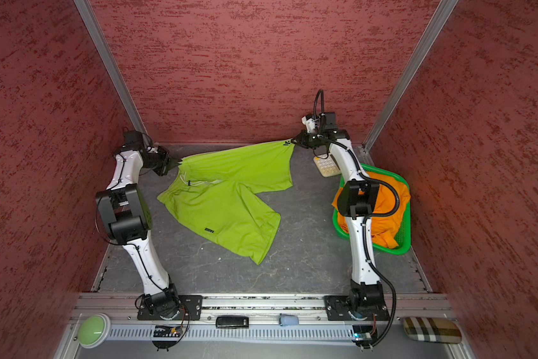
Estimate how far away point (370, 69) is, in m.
0.96
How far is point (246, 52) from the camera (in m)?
0.90
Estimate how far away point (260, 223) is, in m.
0.93
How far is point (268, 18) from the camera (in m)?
0.81
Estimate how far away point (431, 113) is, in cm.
85.4
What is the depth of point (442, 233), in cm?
79.8
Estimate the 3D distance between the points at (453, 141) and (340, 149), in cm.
37.1
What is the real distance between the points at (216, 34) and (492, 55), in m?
0.85
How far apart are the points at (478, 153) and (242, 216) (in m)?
0.80
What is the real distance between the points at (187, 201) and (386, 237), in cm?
77.7
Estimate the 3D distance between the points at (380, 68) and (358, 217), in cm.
66.5
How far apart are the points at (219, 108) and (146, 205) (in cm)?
64.7
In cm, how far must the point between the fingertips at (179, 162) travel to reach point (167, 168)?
8.4
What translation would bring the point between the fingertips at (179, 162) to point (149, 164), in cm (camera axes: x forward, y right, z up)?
-13.1, -6.8, -1.1
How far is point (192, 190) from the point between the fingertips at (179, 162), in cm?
14.9
